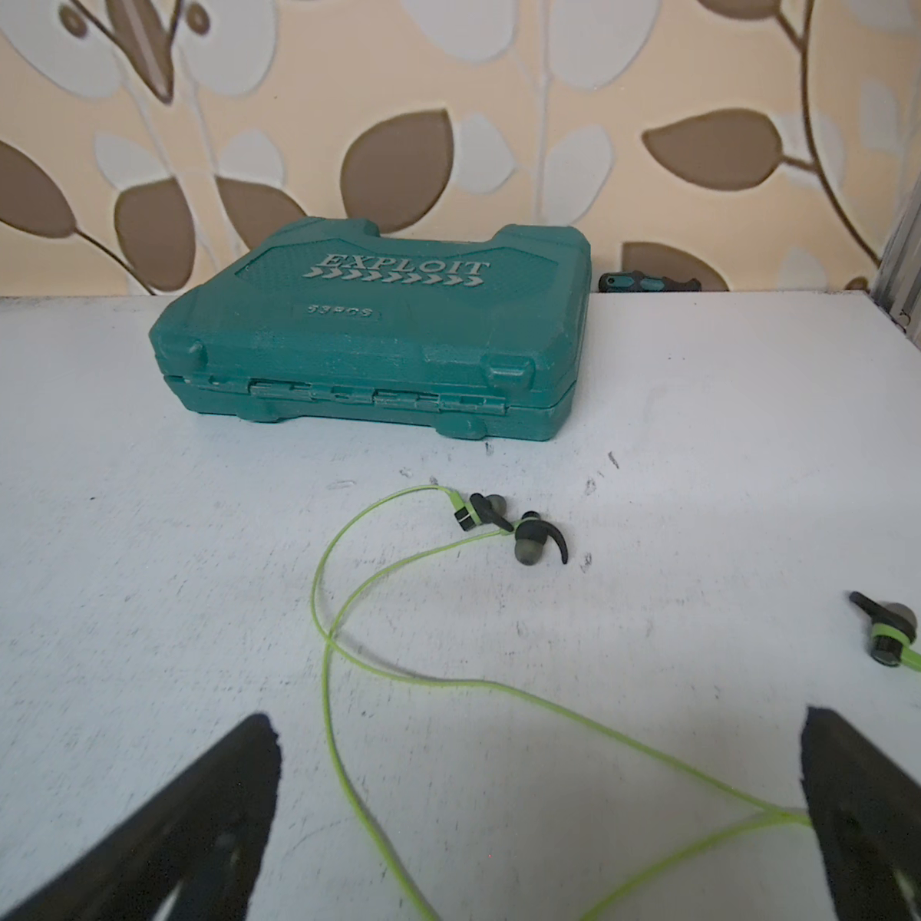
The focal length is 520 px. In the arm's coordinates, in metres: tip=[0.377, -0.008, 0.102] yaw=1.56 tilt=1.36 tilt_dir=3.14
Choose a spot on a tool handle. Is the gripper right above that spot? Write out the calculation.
Tool handle: pixel (649, 282)
Going straight down, the gripper lands at: (539, 897)
Gap right in the picture ≈ 0.097 m
Gap up in the picture ≈ 0.394 m
Picture right, in the arm's axes = (cos(yaw), sin(yaw)) = (cos(1.56), sin(1.56)) = (0.011, 1.000)
Picture up, in the arm's axes = (-sin(yaw), cos(yaw)) = (-1.000, 0.011)
Move = gap right · picture right + gap up · picture up = 0.097 · (0.011, 1.000) + 0.394 · (-1.000, 0.011) = (-0.393, 0.101) m
Target = tip + move = (0.377, -0.008) + (-0.393, 0.101) = (-0.016, 0.093) m
Distance to move = √((-0.393)² + 0.101²) = 0.406 m
Lined up (within 0.02 m)? 0.406 ≥ 0.02, so no
